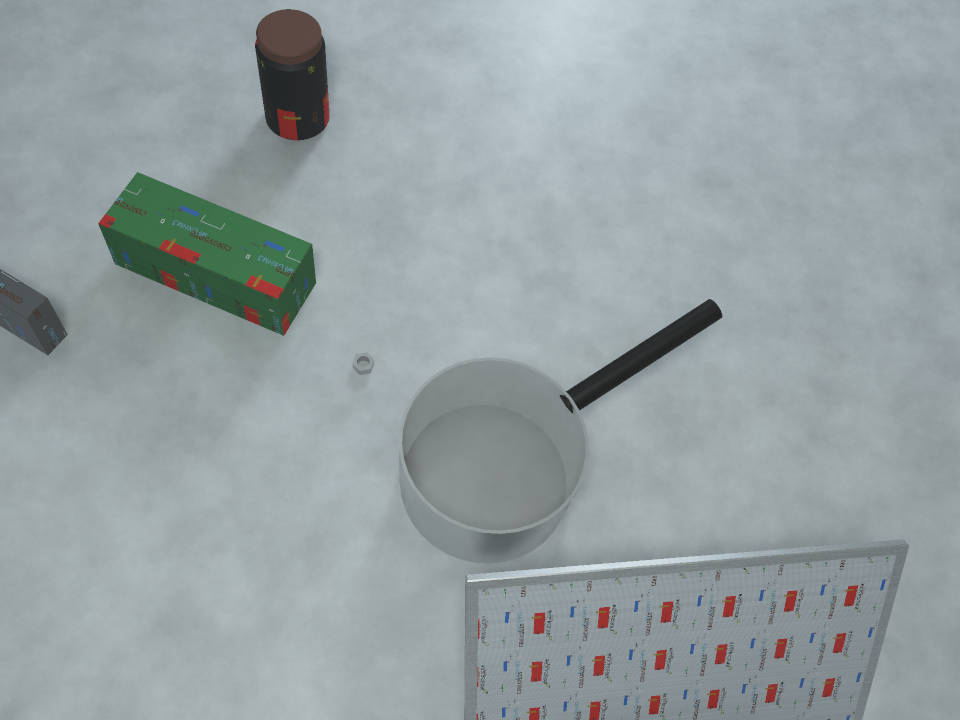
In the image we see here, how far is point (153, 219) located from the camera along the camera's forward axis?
1014 millimetres

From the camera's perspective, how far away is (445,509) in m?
0.97

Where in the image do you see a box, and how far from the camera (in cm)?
(209,253), 100.1 cm

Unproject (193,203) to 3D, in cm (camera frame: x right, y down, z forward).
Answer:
(-28.7, -15.7, 102.7)

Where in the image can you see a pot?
[508, 446]

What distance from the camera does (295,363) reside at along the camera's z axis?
1.04m

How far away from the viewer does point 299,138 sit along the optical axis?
115.9 centimetres

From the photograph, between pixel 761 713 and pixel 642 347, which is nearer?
pixel 761 713

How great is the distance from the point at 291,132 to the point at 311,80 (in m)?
0.08

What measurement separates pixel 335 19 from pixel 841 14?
65.8 centimetres

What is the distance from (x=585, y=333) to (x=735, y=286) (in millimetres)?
183

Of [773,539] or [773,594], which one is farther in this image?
[773,539]

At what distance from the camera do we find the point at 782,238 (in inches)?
45.82

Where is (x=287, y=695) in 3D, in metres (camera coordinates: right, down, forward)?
(-0.166, 0.290, 0.886)

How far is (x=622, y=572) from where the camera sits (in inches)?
30.33

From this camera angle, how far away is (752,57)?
1294 millimetres

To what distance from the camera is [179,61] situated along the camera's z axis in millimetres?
1209

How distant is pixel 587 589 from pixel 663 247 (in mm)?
492
